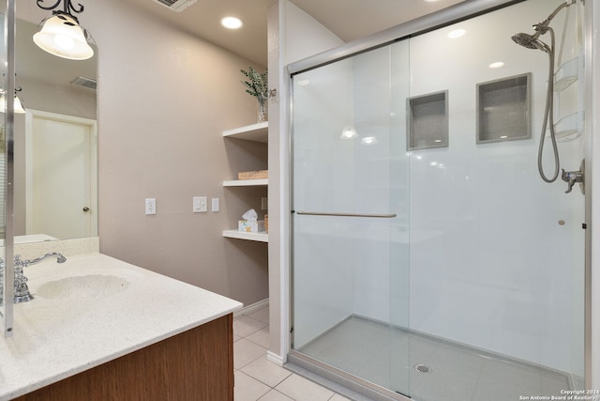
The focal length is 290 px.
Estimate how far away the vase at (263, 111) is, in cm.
232.2
